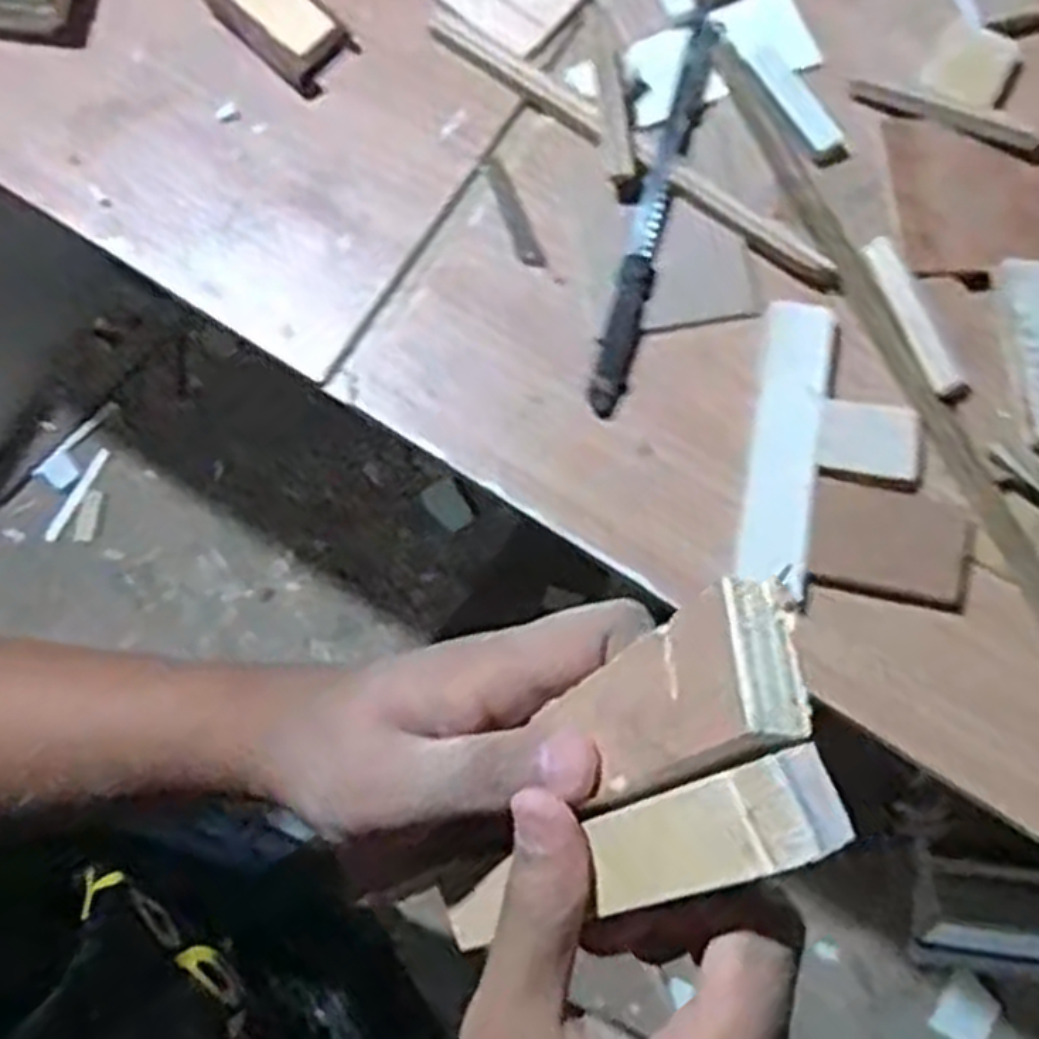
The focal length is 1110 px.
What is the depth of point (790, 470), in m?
0.727
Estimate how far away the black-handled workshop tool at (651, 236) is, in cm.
77.3
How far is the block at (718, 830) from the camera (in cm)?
24.9
